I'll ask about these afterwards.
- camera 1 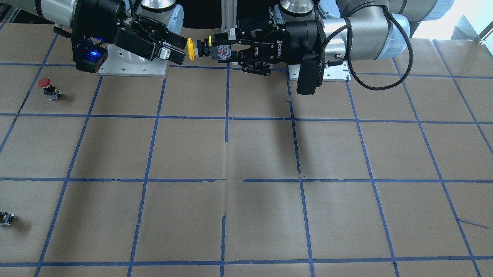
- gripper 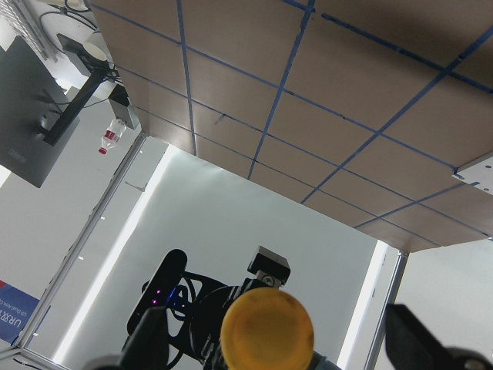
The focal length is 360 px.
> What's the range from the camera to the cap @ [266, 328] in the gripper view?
The cap @ [266, 328] in the gripper view is at a depth of 0.16 meters.
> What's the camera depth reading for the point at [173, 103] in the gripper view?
The z-distance from the camera to the point at [173, 103] in the gripper view is 1.11 meters.
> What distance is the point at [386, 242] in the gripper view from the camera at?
The depth of the point at [386, 242] in the gripper view is 1.46 meters.
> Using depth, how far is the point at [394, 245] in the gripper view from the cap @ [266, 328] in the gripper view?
The direct distance between the point at [394, 245] in the gripper view and the cap @ [266, 328] in the gripper view works out to 1.45 meters.
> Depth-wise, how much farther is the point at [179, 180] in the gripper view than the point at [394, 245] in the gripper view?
From the viewpoint, the point at [179, 180] in the gripper view is farther than the point at [394, 245] in the gripper view by approximately 0.56 meters.
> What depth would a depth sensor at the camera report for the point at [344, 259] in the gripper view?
The point at [344, 259] in the gripper view has a depth from the camera of 2.02 meters.
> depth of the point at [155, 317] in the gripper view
In camera coordinates, the point at [155, 317] in the gripper view has a depth of 0.14 meters.
